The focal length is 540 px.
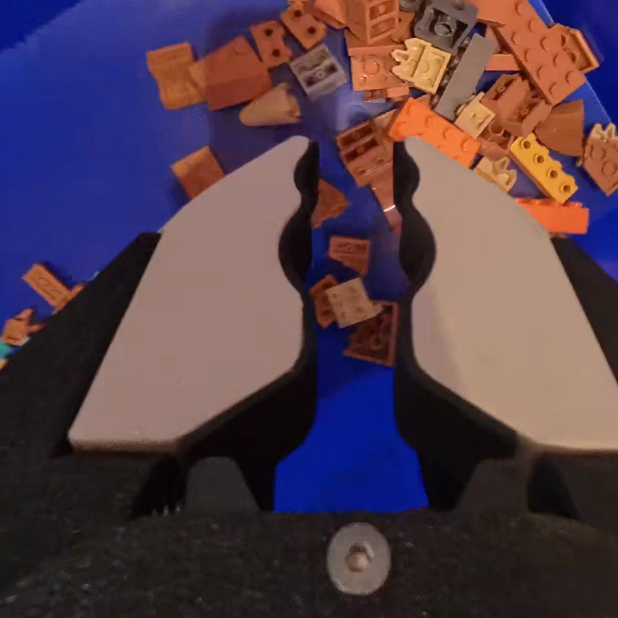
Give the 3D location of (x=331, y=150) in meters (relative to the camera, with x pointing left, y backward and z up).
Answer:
(-0.009, -0.206, 0.063)

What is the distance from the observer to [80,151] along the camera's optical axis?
20.8cm

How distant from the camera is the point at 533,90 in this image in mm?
193

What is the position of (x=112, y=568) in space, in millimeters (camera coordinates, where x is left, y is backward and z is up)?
(17, -57, -22)

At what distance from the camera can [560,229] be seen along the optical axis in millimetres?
199

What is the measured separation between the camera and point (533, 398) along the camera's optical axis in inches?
2.78

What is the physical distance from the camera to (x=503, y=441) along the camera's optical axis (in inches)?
2.67

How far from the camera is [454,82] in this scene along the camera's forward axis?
180mm

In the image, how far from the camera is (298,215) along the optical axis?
0.098 m

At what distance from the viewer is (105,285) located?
8.8 centimetres

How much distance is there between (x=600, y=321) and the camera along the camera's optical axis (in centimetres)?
7.8
